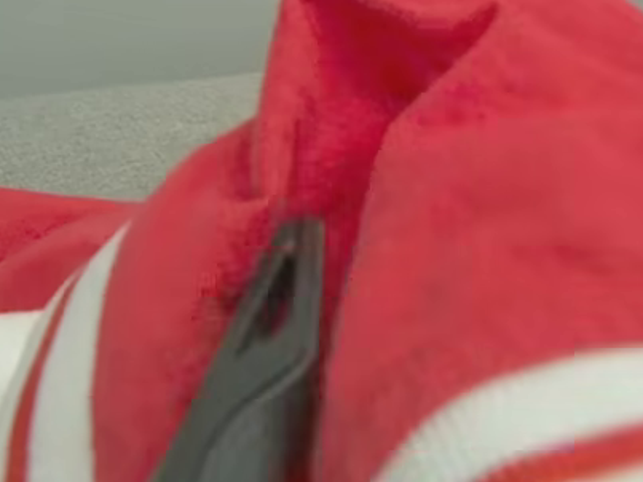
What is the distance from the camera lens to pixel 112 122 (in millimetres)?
347

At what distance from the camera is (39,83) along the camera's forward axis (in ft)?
2.04

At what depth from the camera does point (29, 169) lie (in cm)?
30.5

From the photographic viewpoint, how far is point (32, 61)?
609mm

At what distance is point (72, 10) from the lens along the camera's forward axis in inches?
23.52

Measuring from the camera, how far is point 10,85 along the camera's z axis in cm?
61.0

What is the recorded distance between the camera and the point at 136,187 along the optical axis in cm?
29.9
